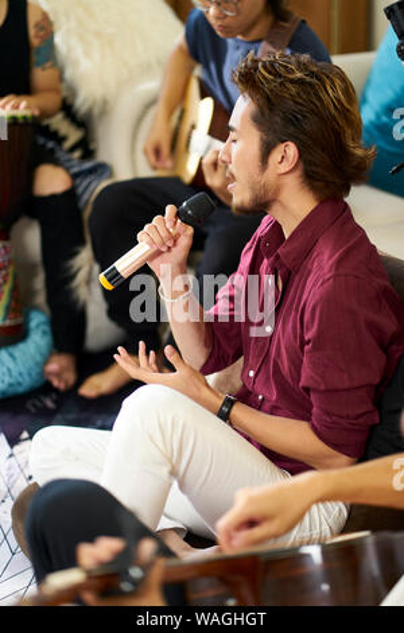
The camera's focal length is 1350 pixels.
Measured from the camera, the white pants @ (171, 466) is 305.3 cm away.
